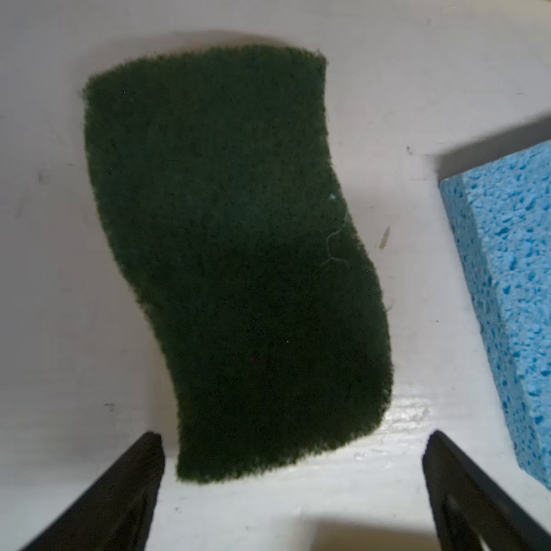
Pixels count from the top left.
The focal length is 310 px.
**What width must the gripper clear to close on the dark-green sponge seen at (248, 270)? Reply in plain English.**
The real width of the dark-green sponge seen at (248, 270) is roughly 6.4 cm.

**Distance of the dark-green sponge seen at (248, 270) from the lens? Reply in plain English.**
Relative to the camera, the dark-green sponge seen at (248, 270) sits at a depth of 8.6 cm.

